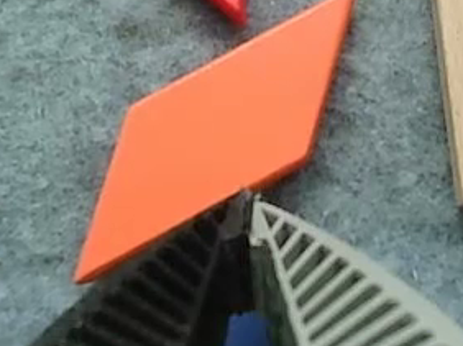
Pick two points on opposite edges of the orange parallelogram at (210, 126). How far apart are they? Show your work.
True size ~ 2.4 cm
Edge pixels: (183, 77), (243, 188)
Size in the image = sqrt((243 - 183)**2 + (188 - 77)**2) = 126 px
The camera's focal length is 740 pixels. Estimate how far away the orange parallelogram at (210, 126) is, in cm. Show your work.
Depth = focal length * true size / size in the image = 740 * 2.4 / 126 = 14.1 cm
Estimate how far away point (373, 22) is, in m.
0.148
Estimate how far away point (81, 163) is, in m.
0.148
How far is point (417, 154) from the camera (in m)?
0.142
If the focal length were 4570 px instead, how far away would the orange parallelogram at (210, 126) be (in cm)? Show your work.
Depth = focal length * true size / size in the image = 4570 * 2.4 / 126 = 87.0 cm
